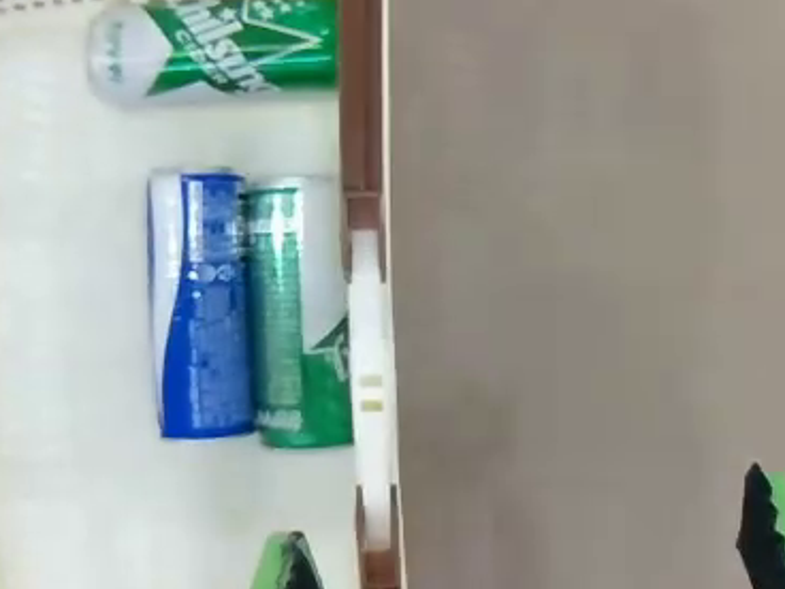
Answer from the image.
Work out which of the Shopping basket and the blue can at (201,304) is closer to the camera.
The Shopping basket.

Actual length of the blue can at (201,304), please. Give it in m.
0.126 m.

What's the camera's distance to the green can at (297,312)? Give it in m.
0.363 m.

